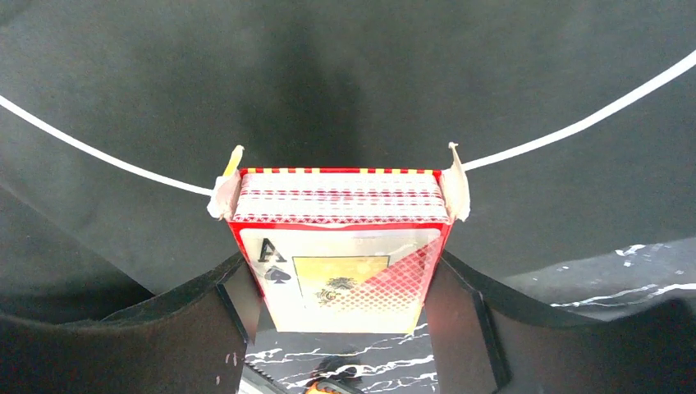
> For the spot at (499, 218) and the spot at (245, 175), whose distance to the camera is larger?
spot at (499, 218)
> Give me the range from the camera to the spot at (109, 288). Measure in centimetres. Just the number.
23.7
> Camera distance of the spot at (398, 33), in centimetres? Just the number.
12.7
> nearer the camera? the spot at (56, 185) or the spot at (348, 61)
spot at (348, 61)
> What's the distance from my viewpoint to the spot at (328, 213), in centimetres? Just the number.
10.2
